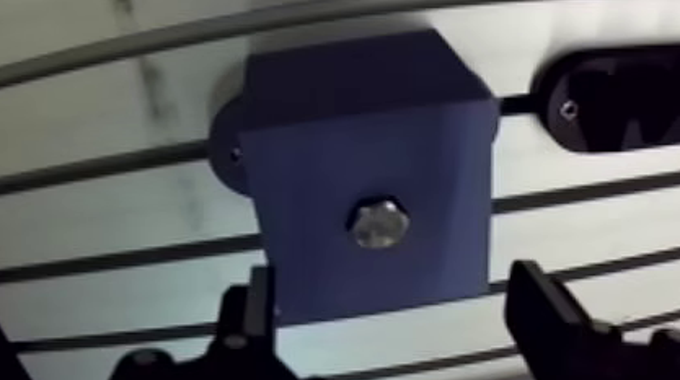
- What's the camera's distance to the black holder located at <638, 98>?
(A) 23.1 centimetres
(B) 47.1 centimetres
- (A) 23.1 centimetres
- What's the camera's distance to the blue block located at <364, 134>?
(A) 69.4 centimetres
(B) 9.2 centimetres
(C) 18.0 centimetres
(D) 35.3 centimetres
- (C) 18.0 centimetres
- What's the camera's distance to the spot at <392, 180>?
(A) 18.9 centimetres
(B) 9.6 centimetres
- (A) 18.9 centimetres
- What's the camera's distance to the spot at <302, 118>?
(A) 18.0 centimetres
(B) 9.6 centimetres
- (A) 18.0 centimetres
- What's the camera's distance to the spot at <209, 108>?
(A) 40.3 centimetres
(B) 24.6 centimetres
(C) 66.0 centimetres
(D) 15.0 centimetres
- (B) 24.6 centimetres
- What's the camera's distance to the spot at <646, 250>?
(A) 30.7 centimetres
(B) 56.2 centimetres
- (A) 30.7 centimetres
